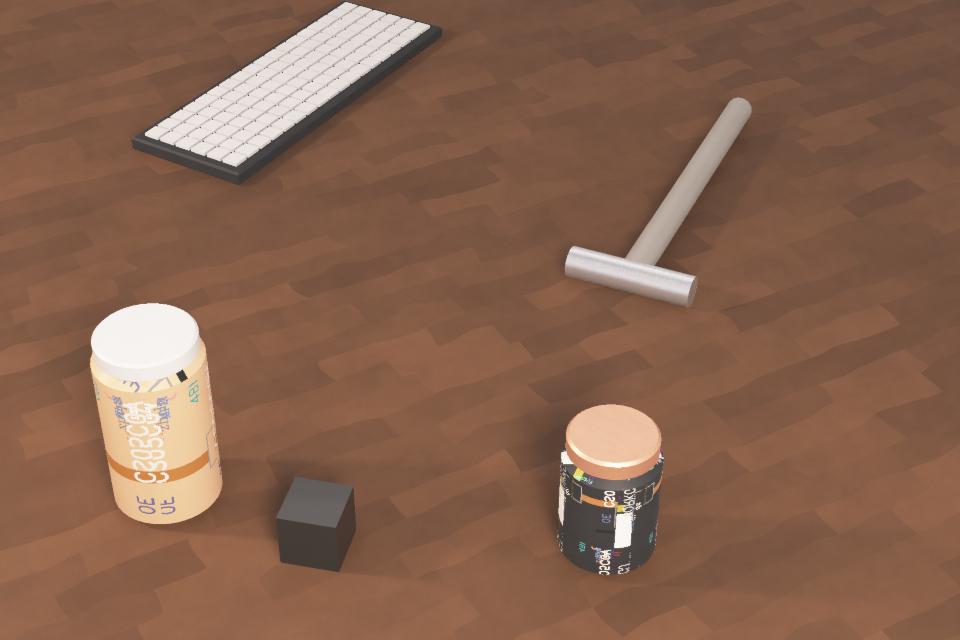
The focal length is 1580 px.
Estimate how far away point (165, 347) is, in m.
1.049
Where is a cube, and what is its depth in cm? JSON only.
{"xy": [316, 524], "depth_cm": 106.3}
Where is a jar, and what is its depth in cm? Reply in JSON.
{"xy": [156, 413], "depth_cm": 105.5}
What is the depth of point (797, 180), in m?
1.496
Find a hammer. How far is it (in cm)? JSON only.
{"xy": [664, 225], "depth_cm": 138.9}
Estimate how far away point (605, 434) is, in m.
1.044
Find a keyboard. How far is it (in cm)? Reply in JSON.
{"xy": [286, 92], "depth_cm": 159.5}
